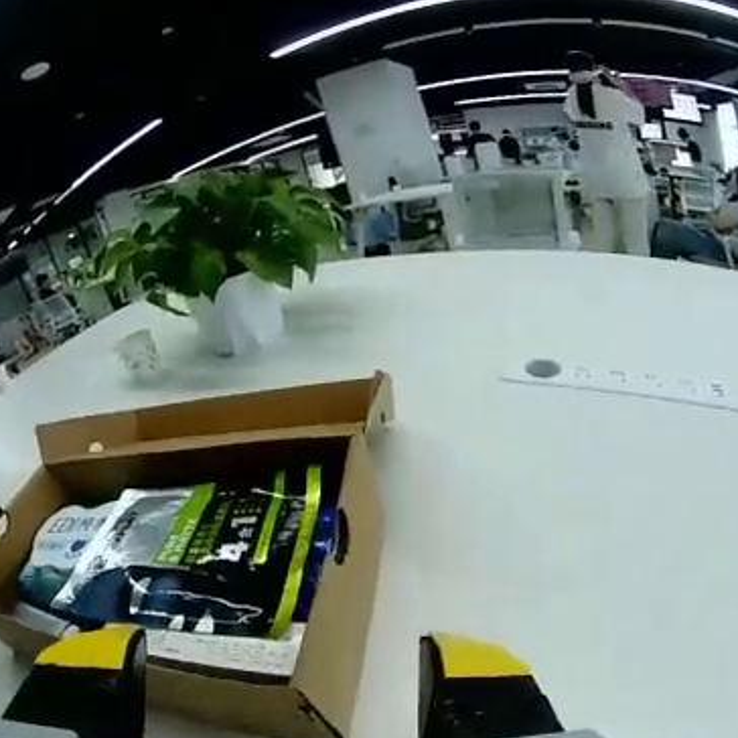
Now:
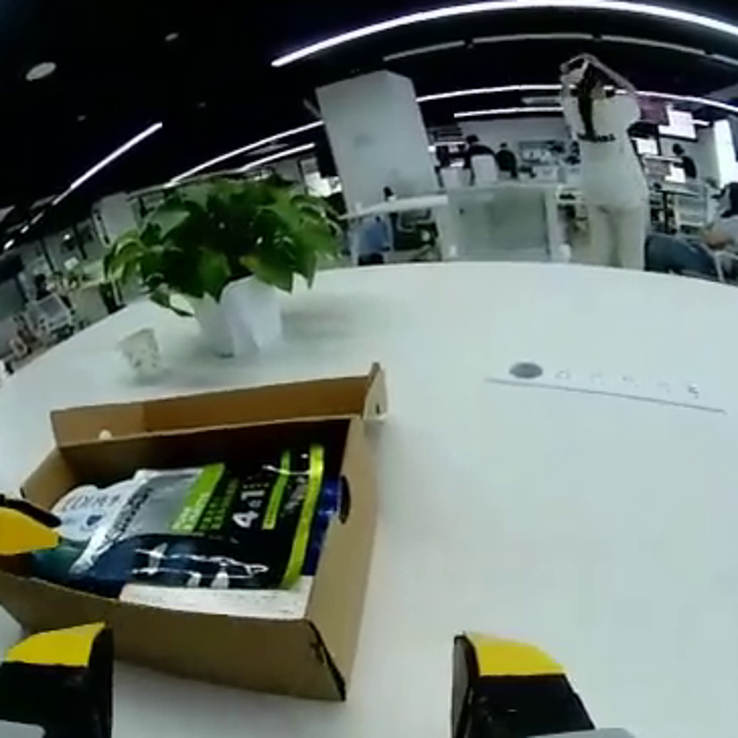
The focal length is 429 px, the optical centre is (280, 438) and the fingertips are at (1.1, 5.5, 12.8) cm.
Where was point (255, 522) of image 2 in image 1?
[244, 556]
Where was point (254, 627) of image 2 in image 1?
[239, 683]
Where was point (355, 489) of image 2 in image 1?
[355, 521]
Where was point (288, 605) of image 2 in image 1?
[277, 657]
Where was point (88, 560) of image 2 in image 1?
[70, 593]
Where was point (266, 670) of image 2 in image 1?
[258, 718]
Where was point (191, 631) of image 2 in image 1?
[173, 680]
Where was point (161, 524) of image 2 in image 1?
[145, 554]
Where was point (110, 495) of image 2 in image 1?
[96, 518]
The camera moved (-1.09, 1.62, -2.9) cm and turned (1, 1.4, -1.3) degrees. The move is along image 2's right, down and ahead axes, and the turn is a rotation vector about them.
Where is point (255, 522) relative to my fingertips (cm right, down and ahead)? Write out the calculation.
Same point in image 1: (244, 556)
Lens distortion: small
Without the rotation = (244, 556) rotated by (-1, -1.4, 1.3) degrees = (230, 563)
Parallax in y = 563 - 522 = 41 px
Pixels from centre = 563 - 438 = 125 px
Depth = (focal length × move down - pixels from centre × move ahead) / parallax = (429 × 1.62 - 125 × (-2.9)) / 41 = (694.98 - (-362.5)) / 41 = 1057.48 / 41 = 25.8 cm
Right of the camera ≈ -1.6 cm
Down from the camera ≈ 5.2 cm
Offset = (right, down, depth) - fingertips = (-1.6, 5.2, 25.8) - (1.1, 5.5, 12.8) = (-2.7, -0.3, 13.0) cm
Between the fingers? no
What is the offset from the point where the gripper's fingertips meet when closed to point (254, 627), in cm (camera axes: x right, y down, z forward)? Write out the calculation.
Same point in image 1: (239, 683)
Lens distortion: too large to triangulate
Depth ≈ 17.3 cm
Right of the camera ≈ -1.1 cm
Down from the camera ≈ 8.2 cm
Offset = (right, down, depth) - fingertips = (-1.1, 8.2, 17.3) - (1.1, 5.5, 12.8) = (-2.2, 2.7, 4.5) cm
Between the fingers? no
